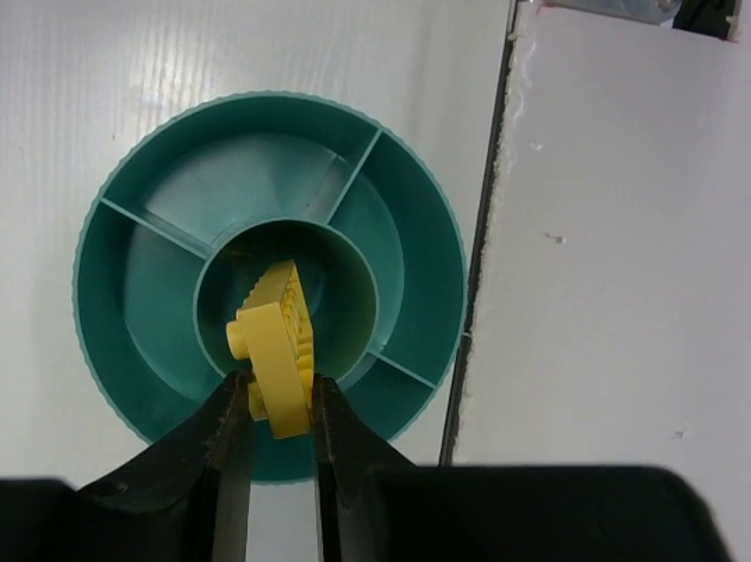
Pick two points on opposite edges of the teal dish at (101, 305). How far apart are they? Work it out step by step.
Physical size ≈ 14.5 cm
Edge pixels: (74, 269), (464, 264)
Size in the image = √((464 − 74)² + (269 − 264)²) = 390 px
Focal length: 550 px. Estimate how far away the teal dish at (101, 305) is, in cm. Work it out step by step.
Depth = focal length × physical size / size in the image = 550 × 14.5 / 390 = 20.4 cm
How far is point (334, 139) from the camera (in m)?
0.237
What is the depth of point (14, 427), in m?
0.288
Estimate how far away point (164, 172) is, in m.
0.245
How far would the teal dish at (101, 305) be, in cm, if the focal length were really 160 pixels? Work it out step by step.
Depth = focal length × physical size / size in the image = 160 × 14.5 / 390 = 5.9 cm
